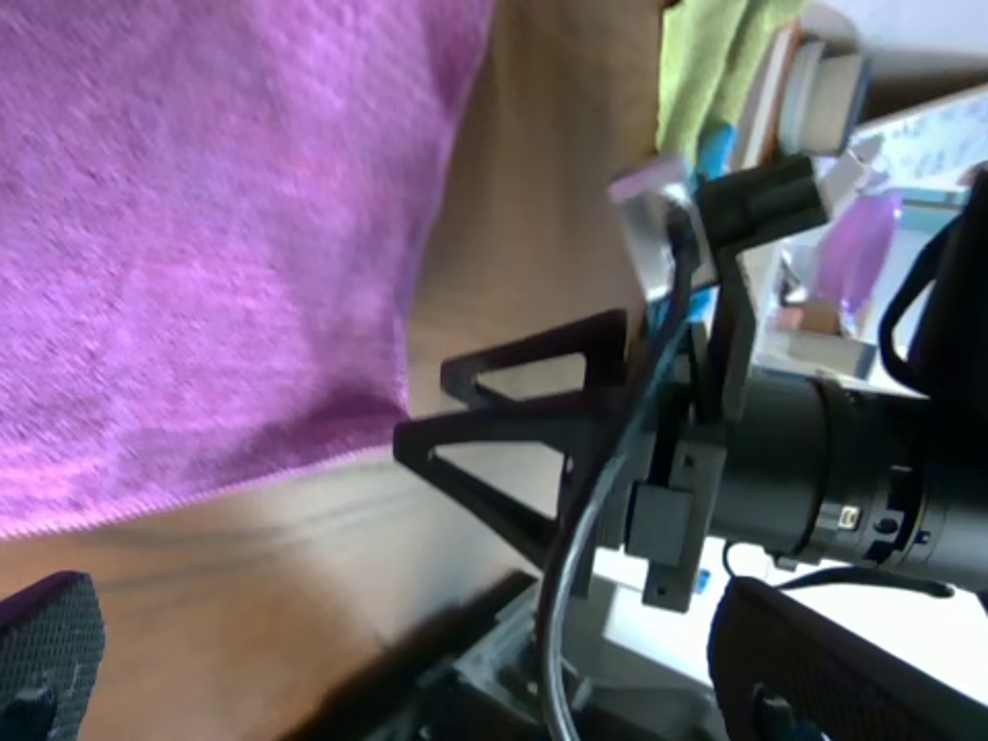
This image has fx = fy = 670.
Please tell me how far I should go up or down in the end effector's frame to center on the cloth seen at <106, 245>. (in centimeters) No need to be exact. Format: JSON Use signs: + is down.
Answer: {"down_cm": -2}
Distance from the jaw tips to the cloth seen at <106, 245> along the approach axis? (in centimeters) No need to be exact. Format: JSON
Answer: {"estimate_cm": 11}
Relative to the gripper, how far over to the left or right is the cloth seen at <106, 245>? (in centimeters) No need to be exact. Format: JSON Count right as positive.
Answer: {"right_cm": -8}
